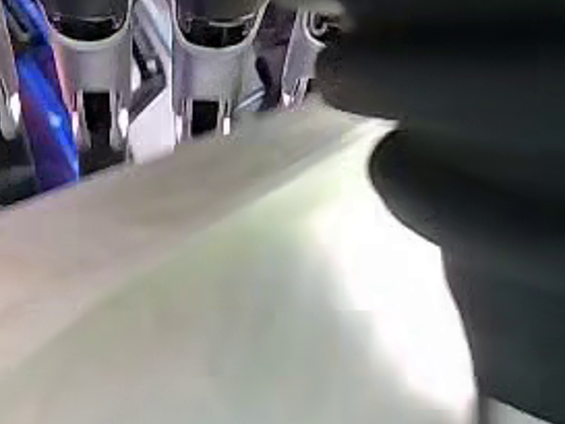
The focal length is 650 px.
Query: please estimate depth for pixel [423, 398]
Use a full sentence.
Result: In this image, the depth of pixel [423, 398] is roughly 4.2 in.
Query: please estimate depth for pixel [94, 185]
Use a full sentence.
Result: From where the picture was taken, pixel [94, 185] is about 4.3 in away.
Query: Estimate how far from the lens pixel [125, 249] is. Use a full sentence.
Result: Relative to the camera, pixel [125, 249] sits at a depth of 4.2 in.
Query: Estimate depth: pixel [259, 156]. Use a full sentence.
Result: Seen from the camera, pixel [259, 156] lies at a depth of 4.3 in.
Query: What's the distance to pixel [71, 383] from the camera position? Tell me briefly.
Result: The camera depth at pixel [71, 383] is 4.0 in.
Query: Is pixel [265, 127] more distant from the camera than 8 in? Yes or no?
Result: No.
